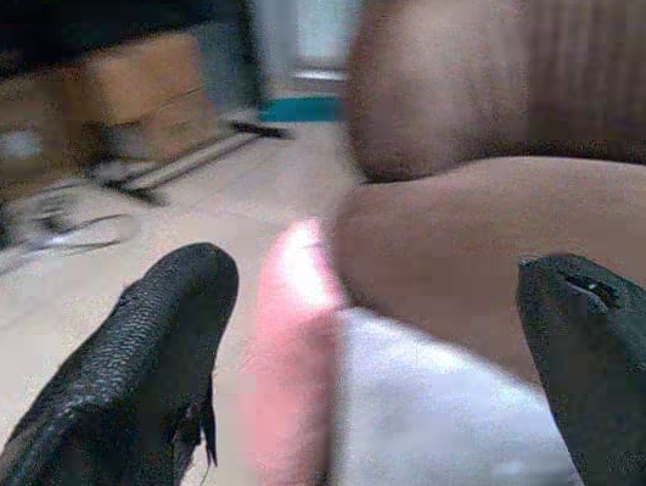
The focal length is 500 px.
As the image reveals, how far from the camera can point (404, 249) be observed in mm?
628

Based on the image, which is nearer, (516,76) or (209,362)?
(209,362)

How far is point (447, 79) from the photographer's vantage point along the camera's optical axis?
31.71 inches

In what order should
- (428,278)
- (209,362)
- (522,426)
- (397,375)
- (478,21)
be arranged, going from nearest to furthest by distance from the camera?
(209,362) → (522,426) → (397,375) → (428,278) → (478,21)

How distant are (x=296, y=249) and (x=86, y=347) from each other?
27.35 inches

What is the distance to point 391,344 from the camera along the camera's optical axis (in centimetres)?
52.1

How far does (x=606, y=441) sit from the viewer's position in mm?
71

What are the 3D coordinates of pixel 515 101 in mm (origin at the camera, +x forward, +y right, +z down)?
(843, 331, -243)

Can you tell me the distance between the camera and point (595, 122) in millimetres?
813

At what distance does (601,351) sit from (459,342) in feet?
1.571

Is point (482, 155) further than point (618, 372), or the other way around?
point (482, 155)

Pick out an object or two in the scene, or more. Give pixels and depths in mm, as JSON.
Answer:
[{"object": "pink pillow", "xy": [291, 361], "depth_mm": 657}]

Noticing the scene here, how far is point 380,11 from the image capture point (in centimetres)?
80.2

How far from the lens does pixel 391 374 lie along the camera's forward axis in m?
0.498

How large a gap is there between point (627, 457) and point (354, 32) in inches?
32.48

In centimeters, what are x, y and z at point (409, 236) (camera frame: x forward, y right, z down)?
(64.2, 11.2, -0.8)

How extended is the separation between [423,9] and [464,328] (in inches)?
21.22

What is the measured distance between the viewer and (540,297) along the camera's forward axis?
9.2 centimetres
